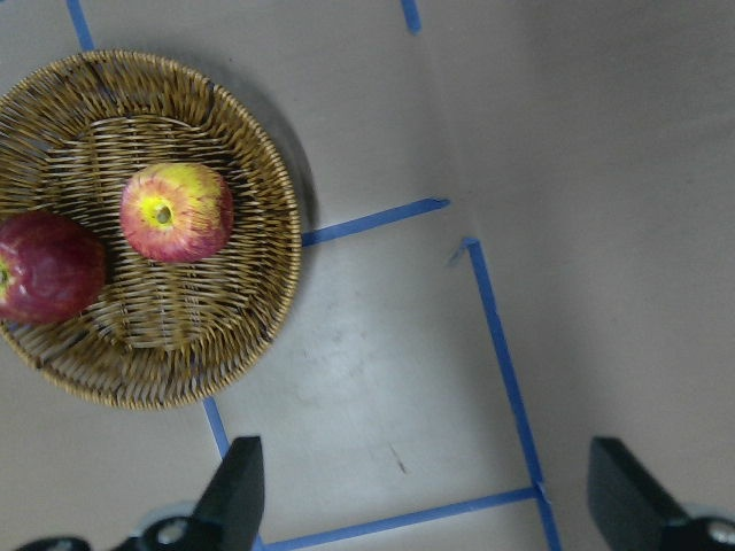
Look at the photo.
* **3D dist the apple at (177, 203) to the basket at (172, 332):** 0.124 meters
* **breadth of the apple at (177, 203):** 0.071 meters
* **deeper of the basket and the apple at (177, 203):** the basket
